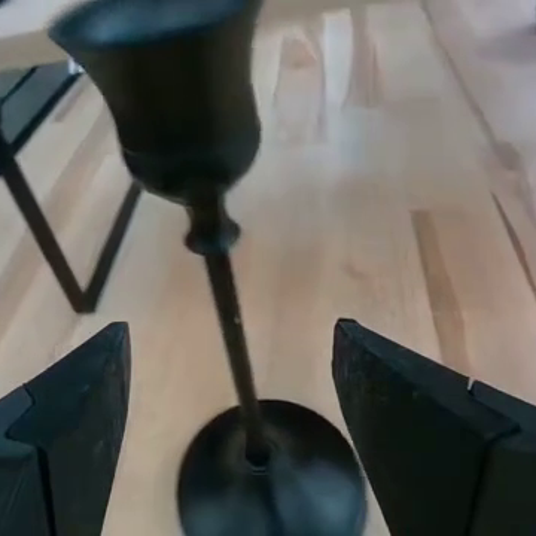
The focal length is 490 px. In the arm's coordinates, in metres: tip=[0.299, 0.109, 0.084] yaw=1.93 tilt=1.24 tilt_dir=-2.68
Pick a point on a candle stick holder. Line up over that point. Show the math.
Candle stick holder: at (221, 224)
Spot straight below the gripper: (244, 352)
Offset right in the image ≈ 0.003 m
Offset up in the image ≈ 0.002 m
Image right, in the arm's axes = (cos(yaw), sin(yaw)) = (cos(1.93), sin(1.93)) = (-0.352, 0.936)
Image up, in the arm's axes = (-sin(yaw), cos(yaw)) = (-0.936, -0.352)
Move = offset right × image right + offset up × image up = 0.003 × (-0.352, 0.936) + 0.002 × (-0.936, -0.352) = (-0.003, 0.002) m
Target = tip + move = (0.299, 0.109) + (-0.003, 0.002) = (0.296, 0.111) m
Distance to move = √((-0.003)² + 0.002²) = 0.004 m
Lined up already (within 0.02 m)? 0.004 < 0.02, so yes
